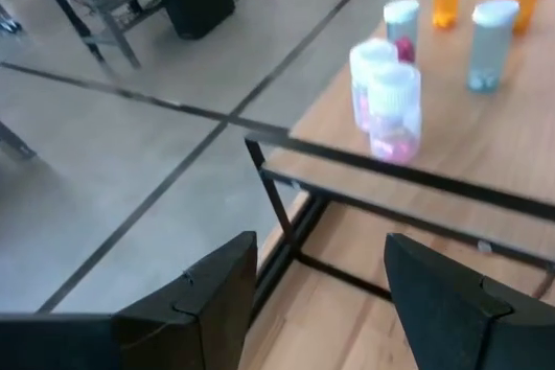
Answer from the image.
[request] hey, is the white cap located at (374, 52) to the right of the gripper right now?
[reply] yes
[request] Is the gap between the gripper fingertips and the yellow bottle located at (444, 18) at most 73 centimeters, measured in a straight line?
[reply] yes
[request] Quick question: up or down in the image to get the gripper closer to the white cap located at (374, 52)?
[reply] up
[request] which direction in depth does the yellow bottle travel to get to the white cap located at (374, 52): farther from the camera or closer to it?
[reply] closer
